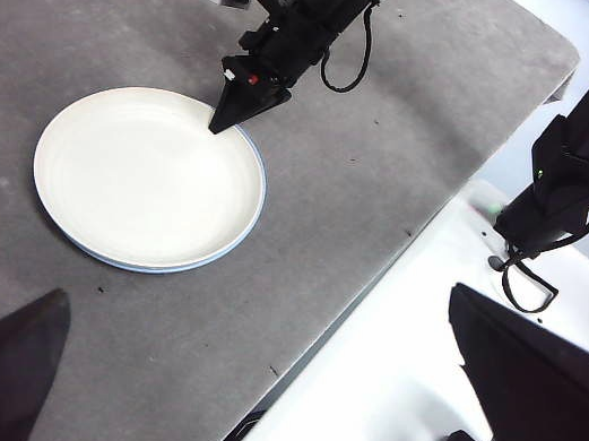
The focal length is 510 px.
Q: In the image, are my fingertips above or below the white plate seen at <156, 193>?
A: below
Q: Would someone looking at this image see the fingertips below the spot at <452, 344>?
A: no
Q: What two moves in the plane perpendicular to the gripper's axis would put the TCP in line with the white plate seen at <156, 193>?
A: left by 10.2 cm, down by 11.8 cm
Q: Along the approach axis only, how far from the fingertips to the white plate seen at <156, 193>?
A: 35.2 cm
